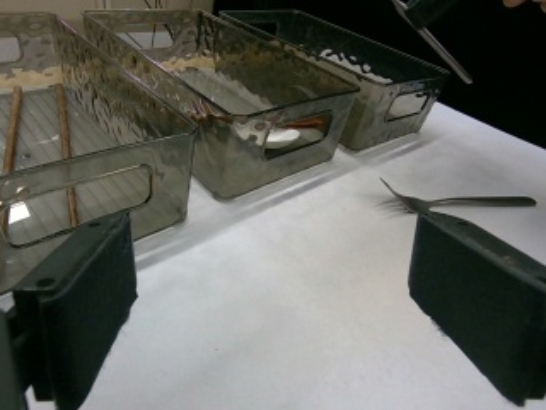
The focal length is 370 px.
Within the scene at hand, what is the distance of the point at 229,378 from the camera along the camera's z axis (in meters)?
0.190

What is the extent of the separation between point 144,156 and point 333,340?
0.155 meters

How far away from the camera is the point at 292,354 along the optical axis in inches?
8.21

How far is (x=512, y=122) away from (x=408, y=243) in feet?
1.548

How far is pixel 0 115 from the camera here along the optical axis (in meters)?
0.324

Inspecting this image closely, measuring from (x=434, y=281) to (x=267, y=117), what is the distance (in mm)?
198

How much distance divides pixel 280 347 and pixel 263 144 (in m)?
0.150

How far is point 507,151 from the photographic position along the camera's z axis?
50.6 cm

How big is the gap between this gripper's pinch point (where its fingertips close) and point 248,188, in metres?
0.198

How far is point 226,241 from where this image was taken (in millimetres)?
266

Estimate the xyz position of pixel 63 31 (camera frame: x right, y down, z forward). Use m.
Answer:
(-0.202, -0.168, 0.341)

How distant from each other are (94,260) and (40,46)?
39.1 cm

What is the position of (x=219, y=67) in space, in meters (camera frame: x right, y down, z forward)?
(-0.072, -0.184, 0.491)

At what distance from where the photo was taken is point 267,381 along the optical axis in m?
0.193

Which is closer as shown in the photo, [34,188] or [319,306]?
[34,188]

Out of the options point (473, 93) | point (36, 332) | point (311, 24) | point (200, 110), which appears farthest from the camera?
point (473, 93)

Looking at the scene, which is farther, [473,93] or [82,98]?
[473,93]

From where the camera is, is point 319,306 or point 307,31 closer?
point 319,306

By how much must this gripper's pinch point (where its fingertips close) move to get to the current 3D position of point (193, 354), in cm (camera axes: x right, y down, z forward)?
(-4.3, 7.2, 8.1)

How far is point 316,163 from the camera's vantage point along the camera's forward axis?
0.366 metres

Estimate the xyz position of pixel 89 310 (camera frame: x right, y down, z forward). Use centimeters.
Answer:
(-3.6, 2.0, 6.9)

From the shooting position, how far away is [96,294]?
7.2cm

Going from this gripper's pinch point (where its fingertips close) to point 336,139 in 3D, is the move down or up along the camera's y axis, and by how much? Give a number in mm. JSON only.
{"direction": "up", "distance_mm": 71}

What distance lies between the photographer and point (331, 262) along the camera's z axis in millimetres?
273

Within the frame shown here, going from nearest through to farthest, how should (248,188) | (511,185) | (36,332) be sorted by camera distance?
(36,332)
(248,188)
(511,185)

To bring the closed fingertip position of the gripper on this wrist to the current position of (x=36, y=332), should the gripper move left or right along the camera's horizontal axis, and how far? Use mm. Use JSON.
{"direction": "left", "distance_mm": 41}

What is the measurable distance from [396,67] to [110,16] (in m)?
0.353
